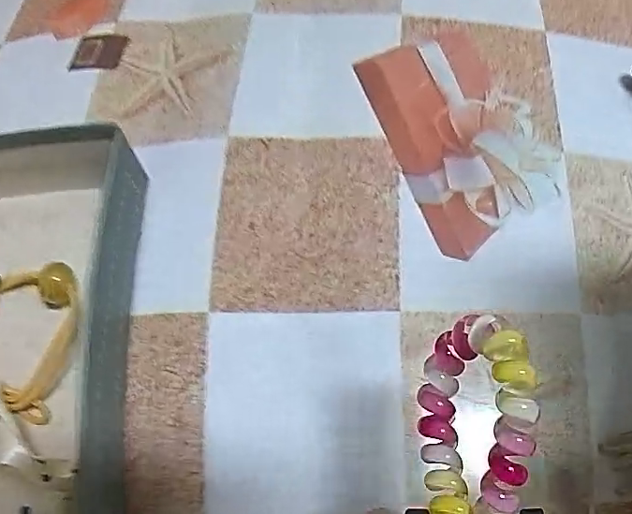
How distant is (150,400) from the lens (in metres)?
0.180

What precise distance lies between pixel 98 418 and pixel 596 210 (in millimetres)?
185

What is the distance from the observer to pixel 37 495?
0.430ft

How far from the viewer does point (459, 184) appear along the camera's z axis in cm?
20.4

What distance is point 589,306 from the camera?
0.608ft

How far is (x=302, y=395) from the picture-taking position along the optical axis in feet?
0.586

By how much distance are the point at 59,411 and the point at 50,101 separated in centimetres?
12.9

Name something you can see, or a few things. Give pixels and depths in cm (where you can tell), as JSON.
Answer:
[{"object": "table", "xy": [301, 227], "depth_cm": 20.0}, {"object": "yellow hair tie", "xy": [21, 320]}, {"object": "pink-and-yellow coil bracelet", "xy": [479, 433]}, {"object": "whole open box", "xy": [119, 301], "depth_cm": 18.0}]

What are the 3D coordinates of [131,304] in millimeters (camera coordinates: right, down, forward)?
(-64, 14, 191)

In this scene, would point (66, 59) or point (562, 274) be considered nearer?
point (562, 274)

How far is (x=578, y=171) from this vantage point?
0.206 meters

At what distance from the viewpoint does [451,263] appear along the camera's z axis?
19.3 cm

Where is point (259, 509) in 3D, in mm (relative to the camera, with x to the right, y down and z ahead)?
(-20, 76, 166)

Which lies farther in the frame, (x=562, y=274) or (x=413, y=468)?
(x=562, y=274)

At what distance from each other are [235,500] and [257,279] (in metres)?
0.071

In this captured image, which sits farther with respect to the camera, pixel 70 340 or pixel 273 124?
pixel 273 124

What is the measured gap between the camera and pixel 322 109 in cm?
21.8
